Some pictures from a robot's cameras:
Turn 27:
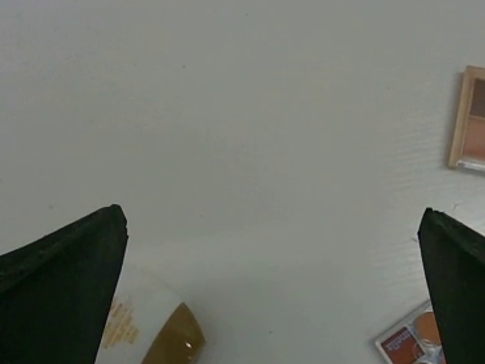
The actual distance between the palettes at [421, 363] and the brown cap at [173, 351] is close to 14.3 cm.
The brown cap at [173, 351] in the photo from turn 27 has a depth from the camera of 30.5 cm.
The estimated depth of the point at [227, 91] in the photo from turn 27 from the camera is 35.3 cm.
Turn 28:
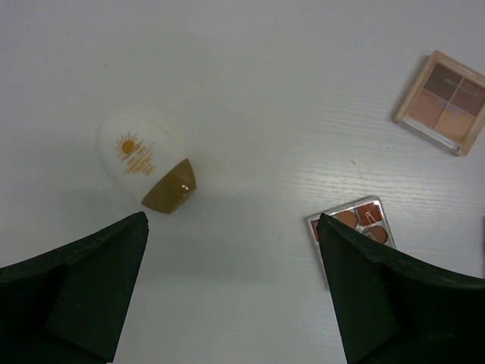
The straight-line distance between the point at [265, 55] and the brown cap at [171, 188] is 14.4 cm.
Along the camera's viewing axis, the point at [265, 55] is 26.5 cm out.
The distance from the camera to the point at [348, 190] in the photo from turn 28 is 26.2 cm.
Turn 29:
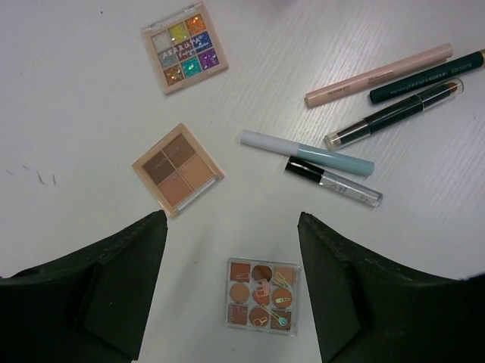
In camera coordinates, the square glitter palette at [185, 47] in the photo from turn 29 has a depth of 29.5 cm.
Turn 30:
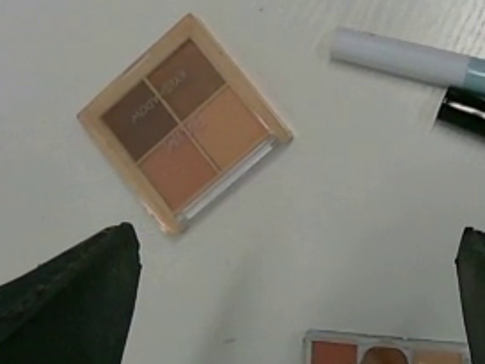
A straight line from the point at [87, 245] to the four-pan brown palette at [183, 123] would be 16.5 cm long.
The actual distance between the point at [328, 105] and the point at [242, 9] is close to 5.5 cm.
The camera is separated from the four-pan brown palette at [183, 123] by 29.7 cm.
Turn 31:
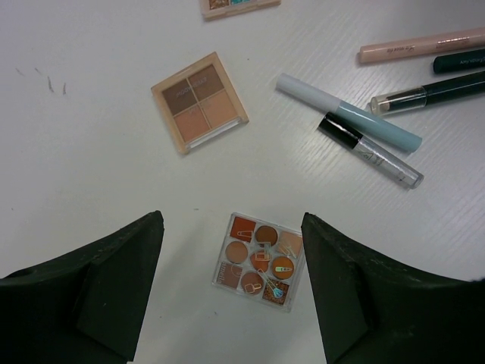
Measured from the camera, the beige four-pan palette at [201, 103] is 26.2 cm away.
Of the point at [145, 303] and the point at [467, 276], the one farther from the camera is the point at [467, 276].
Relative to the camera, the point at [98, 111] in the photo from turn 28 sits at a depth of 26.9 cm.
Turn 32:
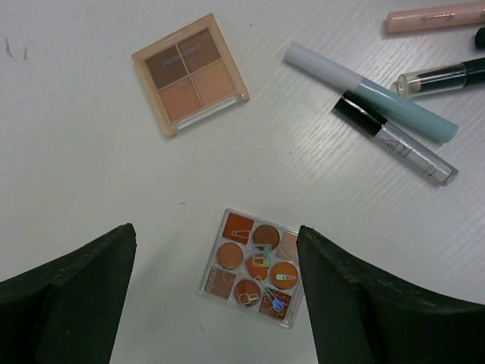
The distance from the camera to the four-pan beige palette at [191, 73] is 25.4 cm.
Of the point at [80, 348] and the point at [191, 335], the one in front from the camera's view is the point at [80, 348].
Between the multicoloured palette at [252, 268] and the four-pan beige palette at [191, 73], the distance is 14.8 cm.
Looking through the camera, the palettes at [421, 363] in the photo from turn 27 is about 29.2 cm away.
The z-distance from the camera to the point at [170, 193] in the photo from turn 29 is 29.5 cm.
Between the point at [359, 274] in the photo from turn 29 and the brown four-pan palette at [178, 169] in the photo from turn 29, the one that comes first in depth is the point at [359, 274] in the photo from turn 29.
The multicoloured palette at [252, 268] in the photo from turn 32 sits 24.6 cm from the camera.
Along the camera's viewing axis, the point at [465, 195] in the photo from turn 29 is 26.0 cm out.
